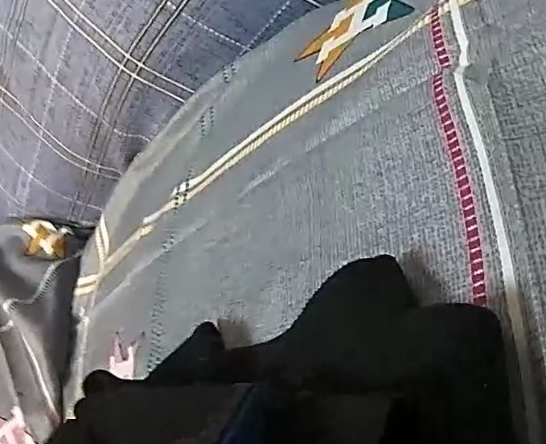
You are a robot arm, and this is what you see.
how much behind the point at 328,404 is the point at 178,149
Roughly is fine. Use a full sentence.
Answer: The difference in camera distance, the point at 178,149 minus the point at 328,404, is 32 cm.
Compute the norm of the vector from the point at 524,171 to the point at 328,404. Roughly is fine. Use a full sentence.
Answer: The point at 524,171 and the point at 328,404 are 9 cm apart.
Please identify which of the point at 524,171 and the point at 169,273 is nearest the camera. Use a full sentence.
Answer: Looking at the point at 524,171 and the point at 169,273, the camera sits closer to the point at 524,171.
